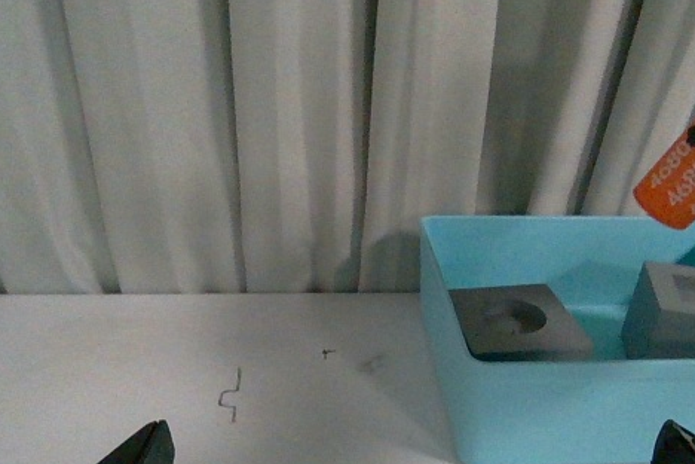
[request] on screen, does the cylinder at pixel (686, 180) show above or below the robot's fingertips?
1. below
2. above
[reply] 2. above
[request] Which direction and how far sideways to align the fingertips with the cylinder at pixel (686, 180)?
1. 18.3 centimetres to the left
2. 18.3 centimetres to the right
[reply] 2. 18.3 centimetres to the right
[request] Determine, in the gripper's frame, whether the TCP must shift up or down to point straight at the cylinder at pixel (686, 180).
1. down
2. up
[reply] 1. down
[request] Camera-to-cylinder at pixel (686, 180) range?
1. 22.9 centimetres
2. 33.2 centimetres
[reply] 2. 33.2 centimetres
